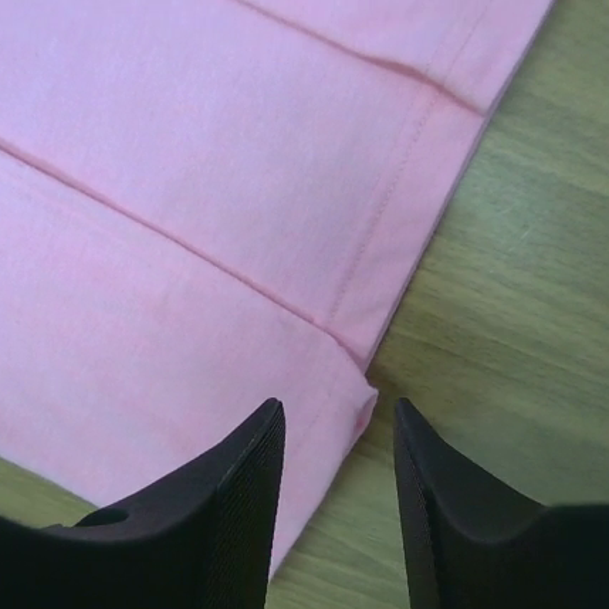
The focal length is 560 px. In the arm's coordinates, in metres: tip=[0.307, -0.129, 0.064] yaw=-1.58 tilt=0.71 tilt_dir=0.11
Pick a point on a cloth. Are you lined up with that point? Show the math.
Cloth: pixel (172, 200)
Spot straight below the gripper: (355, 371)
Error right in the picture ≈ -0.063 m
Error up in the picture ≈ 0.059 m
Picture right, in the arm's axes = (cos(yaw), sin(yaw)) = (cos(-1.58), sin(-1.58)) = (-0.009, -1.000)
Picture up, in the arm's axes = (-sin(yaw), cos(yaw)) = (1.000, -0.009)
Move = error right * picture right + error up * picture up = -0.063 * (-0.009, -1.000) + 0.059 * (1.000, -0.009) = (0.060, 0.062) m
Target = tip + move = (0.307, -0.129) + (0.060, 0.062) = (0.367, -0.067) m
Length of the move = sqrt(0.060^2 + 0.062^2) = 0.086 m
Lined up (within 0.02 m)? 0.086 >= 0.02, so no
